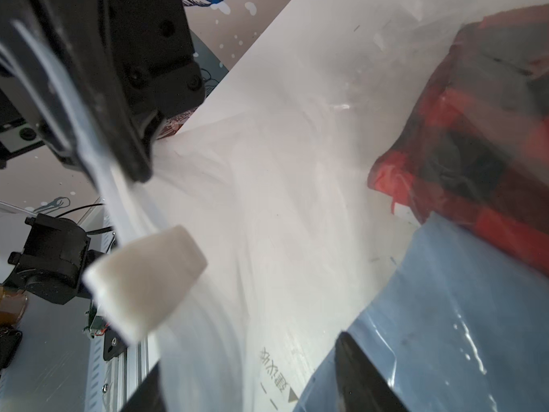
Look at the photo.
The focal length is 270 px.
Which of these two is further from the camera: the spot at [258, 365], the spot at [450, 228]? Tell me briefly. The spot at [258, 365] is farther.
Which of these two is further from the camera: the spot at [488, 370], the spot at [408, 68]? Tell me briefly. The spot at [408, 68] is farther.
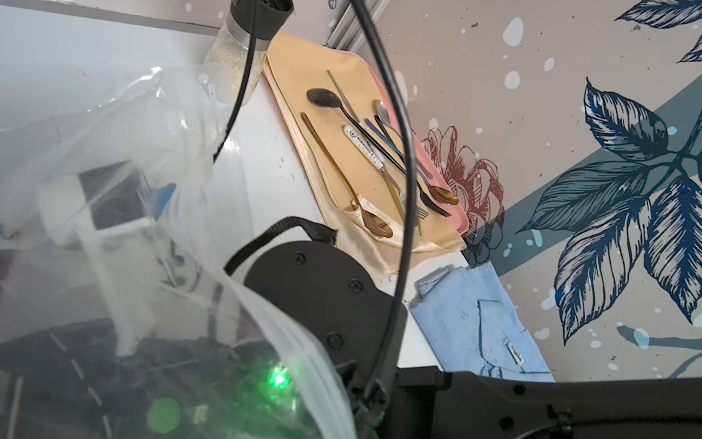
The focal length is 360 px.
Which of these two is further from the camera: the spot at [514, 244], the spot at [480, 310]? Tell me briefly. The spot at [514, 244] is farther.
Which of these two is further from the camera: the spot at [579, 64], the spot at [477, 238]? Tell me briefly. The spot at [477, 238] is farther.
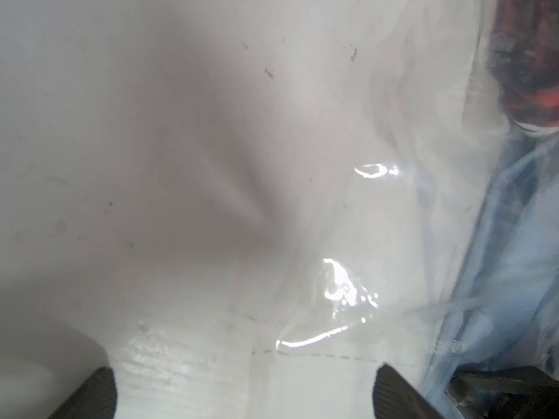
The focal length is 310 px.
Which of these two is further from the camera: the spot at [343, 315], the spot at [240, 209]? Tell me briefly. The spot at [343, 315] is farther.
